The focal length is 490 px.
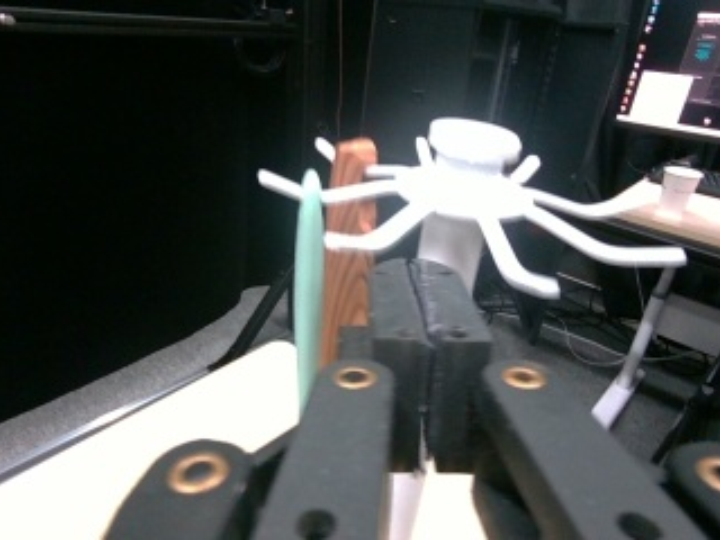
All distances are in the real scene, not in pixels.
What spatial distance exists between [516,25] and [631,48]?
0.55 meters

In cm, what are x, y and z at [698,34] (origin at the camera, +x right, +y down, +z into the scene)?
(86.9, -60.4, 123.3)

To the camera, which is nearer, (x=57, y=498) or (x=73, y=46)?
(x=57, y=498)

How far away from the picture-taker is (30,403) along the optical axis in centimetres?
130.3

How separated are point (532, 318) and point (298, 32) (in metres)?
1.24

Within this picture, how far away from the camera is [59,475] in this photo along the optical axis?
1.725ft

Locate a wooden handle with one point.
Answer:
[352,226]

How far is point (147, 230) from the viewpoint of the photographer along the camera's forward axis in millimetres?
1384

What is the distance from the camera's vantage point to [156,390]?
1.44 m

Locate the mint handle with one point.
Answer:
[309, 271]

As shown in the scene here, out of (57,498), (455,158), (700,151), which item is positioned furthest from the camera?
(700,151)

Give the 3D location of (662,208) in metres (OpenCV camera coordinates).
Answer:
(0.705, -0.144, 1.124)

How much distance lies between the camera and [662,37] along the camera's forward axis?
128.2 centimetres

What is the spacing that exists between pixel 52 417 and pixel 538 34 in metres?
2.00

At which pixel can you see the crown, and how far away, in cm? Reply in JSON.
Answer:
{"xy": [469, 185], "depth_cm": 13.2}

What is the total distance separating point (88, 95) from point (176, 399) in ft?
2.79

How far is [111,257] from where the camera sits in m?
1.33

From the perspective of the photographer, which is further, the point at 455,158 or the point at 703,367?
the point at 703,367

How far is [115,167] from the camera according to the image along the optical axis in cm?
124.5

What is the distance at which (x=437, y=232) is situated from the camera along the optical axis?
141 millimetres
